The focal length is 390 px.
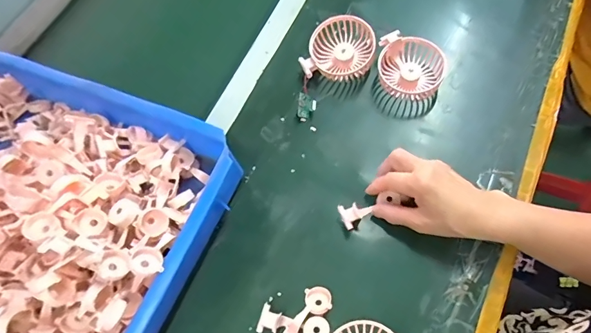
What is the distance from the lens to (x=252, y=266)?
0.460m

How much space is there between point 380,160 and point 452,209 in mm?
131

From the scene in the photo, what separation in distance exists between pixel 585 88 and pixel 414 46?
1.134ft

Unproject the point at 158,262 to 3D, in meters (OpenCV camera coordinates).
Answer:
(-0.135, 0.097, 0.408)

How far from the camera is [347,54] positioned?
0.547m

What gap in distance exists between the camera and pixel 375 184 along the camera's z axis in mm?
451

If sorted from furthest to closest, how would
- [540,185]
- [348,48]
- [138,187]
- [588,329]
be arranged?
[540,185] → [348,48] → [138,187] → [588,329]

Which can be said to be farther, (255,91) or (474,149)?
(255,91)

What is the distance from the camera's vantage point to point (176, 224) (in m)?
0.441

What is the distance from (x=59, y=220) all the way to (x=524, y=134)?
54.1cm

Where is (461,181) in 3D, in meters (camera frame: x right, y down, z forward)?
(0.181, 0.016, 0.401)

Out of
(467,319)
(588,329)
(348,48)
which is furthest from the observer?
(348,48)

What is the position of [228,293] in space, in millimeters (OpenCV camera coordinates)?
(-75, 147, 454)

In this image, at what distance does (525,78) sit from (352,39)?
0.815ft

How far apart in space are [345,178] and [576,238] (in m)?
0.264

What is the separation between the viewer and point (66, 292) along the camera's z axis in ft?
1.341

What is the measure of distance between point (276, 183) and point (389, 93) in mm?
195

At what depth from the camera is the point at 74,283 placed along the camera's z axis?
41.6cm

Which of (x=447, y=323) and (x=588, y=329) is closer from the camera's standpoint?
(x=588, y=329)

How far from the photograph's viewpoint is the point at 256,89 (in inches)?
22.29

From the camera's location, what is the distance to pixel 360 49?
1.828ft

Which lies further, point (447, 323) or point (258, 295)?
point (258, 295)

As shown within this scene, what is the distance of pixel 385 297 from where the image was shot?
0.424 meters
